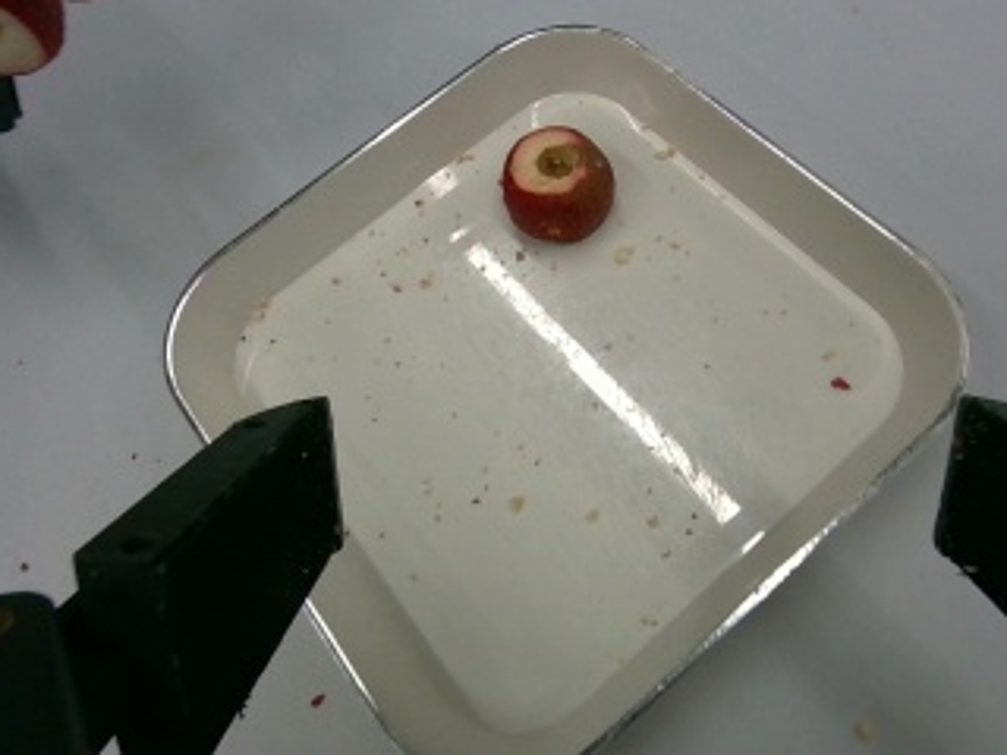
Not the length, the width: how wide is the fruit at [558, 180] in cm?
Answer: 2.9 centimeters
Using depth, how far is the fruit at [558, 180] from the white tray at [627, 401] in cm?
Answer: 5.7 centimeters
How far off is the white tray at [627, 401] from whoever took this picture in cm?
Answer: 16.5 centimeters
